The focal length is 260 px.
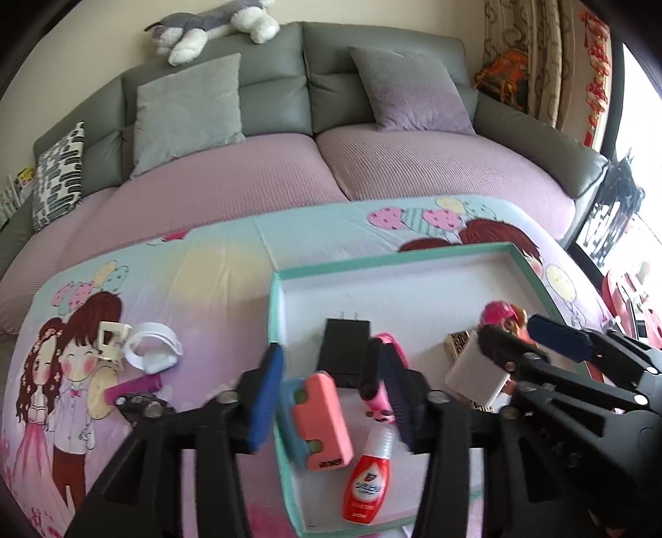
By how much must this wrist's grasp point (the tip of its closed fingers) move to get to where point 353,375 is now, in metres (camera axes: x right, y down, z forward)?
(0.017, 0.030, 0.043)

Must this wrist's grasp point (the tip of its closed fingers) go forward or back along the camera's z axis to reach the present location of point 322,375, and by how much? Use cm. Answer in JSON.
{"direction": "forward", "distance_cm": 2.4}

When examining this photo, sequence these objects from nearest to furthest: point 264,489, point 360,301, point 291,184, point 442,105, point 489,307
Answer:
point 264,489
point 489,307
point 360,301
point 291,184
point 442,105

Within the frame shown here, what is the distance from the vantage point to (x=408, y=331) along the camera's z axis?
226mm

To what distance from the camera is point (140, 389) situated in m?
0.18

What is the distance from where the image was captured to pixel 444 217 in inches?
13.59

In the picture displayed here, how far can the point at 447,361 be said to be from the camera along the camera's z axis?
0.20 meters

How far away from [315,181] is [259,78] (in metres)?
0.64

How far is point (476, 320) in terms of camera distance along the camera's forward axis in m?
0.23

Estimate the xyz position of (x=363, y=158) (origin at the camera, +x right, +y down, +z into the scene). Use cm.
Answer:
(7.7, -28.9, 52.8)

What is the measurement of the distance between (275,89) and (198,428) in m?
0.99

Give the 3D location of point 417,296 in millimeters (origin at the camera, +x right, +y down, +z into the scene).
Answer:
(90, 12, 250)

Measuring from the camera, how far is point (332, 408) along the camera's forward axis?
0.15 meters

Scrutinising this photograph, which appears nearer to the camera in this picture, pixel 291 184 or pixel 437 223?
pixel 437 223

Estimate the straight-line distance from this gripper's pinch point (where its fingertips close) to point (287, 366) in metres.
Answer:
0.10

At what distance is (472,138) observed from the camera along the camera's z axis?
0.68m

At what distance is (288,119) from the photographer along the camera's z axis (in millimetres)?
752

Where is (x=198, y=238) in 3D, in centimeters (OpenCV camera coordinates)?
(-19.4, -6.8, 33.7)

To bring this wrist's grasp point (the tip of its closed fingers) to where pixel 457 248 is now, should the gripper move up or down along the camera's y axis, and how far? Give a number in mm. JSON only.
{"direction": "up", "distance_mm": 75}

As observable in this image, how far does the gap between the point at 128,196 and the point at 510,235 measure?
86.4 centimetres

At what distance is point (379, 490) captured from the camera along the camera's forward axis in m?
0.13

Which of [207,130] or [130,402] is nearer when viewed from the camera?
[130,402]

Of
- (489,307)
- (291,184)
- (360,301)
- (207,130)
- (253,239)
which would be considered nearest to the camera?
(489,307)

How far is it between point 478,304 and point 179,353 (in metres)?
0.31

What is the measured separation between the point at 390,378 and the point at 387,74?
0.91 meters

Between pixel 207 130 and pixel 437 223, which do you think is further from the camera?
pixel 207 130

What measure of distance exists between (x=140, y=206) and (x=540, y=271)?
0.77 m
